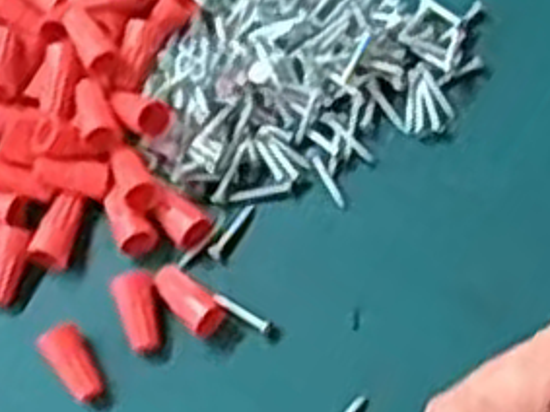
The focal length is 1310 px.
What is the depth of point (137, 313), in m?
0.377
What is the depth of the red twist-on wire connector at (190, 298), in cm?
38.1
